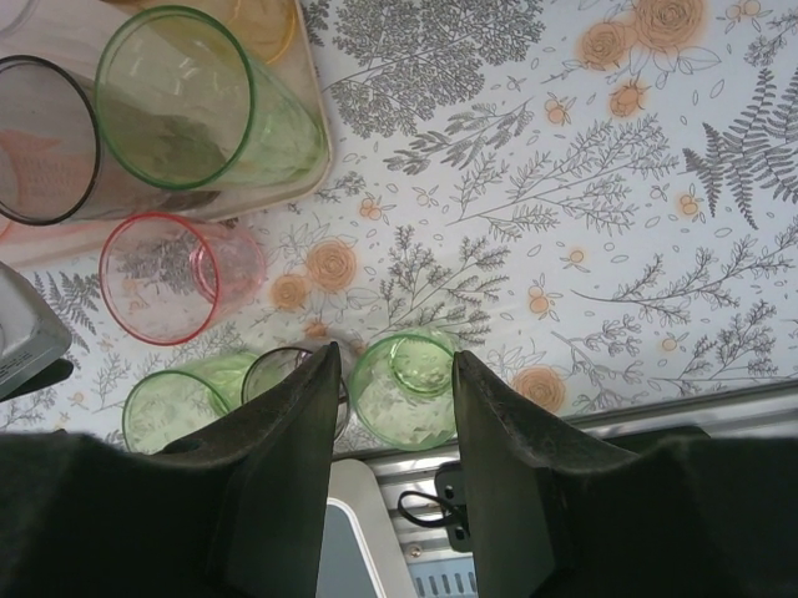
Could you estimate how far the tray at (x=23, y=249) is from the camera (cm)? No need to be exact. 42 cm
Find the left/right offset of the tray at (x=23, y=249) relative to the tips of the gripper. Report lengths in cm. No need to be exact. Left 32 cm
